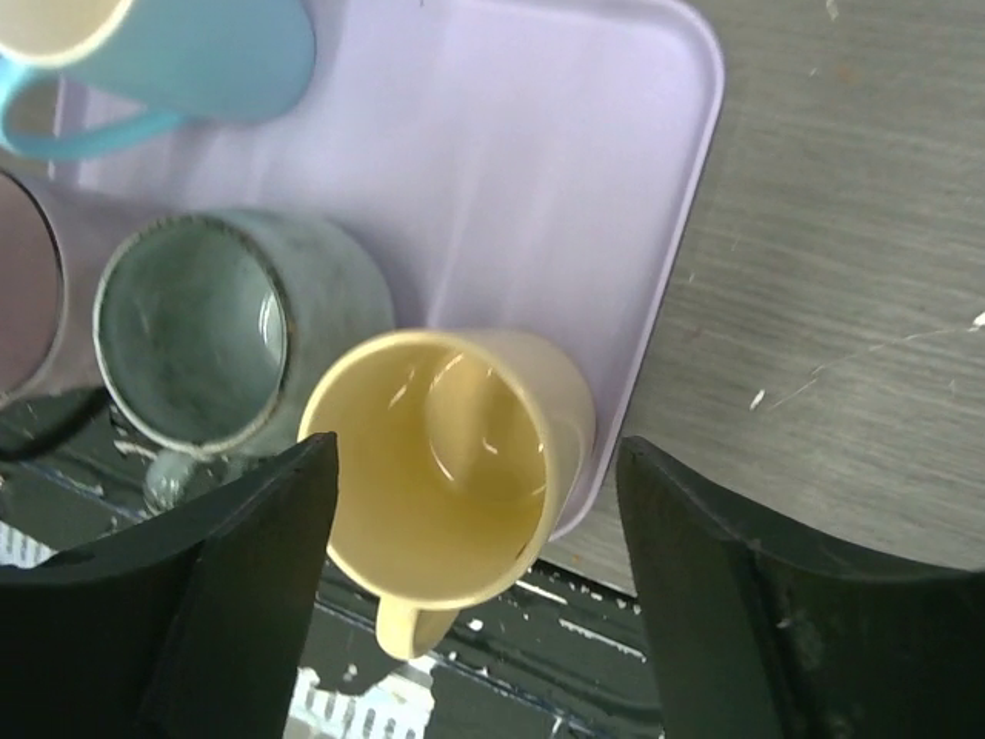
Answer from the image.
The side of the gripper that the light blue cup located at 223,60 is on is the left.
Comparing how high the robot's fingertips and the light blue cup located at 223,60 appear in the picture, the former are lower.
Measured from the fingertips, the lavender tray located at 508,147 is 0.152m away.
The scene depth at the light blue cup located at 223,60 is 0.220m.
